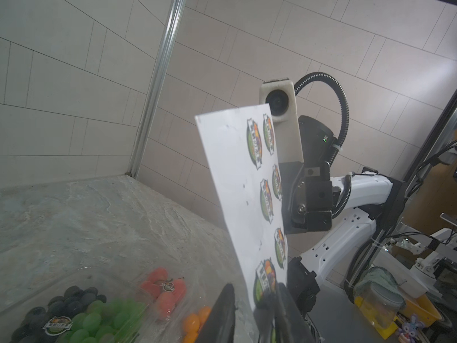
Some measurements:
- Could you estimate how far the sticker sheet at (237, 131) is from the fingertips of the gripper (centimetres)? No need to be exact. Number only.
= 7
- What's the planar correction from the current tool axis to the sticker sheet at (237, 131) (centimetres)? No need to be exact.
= left by 1 and up by 7
